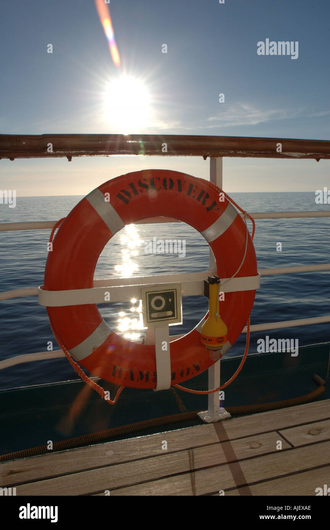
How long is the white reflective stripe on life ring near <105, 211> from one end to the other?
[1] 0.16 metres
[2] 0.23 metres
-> 1
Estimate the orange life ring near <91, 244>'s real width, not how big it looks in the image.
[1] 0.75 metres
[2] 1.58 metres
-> 1
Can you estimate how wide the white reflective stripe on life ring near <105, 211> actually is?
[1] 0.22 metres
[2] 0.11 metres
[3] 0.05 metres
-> 3
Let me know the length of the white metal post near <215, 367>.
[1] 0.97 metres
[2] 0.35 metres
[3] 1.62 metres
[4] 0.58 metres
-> 1
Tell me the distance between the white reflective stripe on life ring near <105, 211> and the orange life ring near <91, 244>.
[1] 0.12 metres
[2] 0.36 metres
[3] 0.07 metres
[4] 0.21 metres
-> 1
